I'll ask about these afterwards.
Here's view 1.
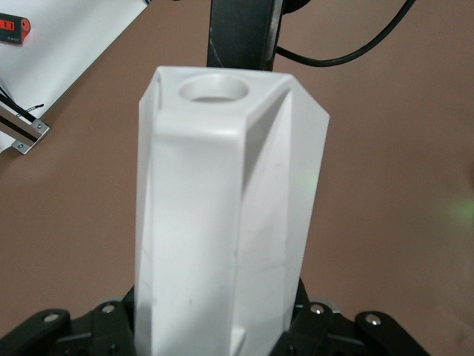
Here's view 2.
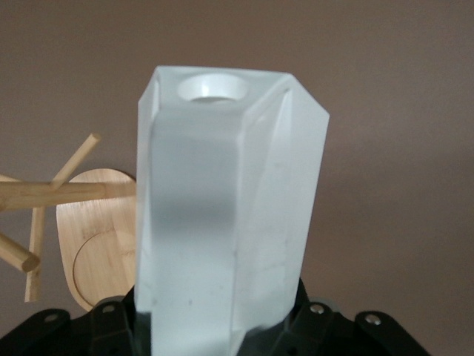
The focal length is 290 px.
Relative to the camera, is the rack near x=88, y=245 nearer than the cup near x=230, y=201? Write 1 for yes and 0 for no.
0

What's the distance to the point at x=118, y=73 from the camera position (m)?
0.428

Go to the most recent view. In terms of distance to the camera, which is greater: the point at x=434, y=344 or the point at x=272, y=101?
point at x=434, y=344

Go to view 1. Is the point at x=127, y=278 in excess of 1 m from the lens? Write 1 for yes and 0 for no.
0

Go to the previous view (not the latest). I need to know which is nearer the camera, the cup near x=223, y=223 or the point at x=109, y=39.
cup near x=223, y=223

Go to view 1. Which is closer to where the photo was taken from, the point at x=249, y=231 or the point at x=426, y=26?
point at x=249, y=231

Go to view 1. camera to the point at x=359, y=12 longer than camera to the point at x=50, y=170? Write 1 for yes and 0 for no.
1

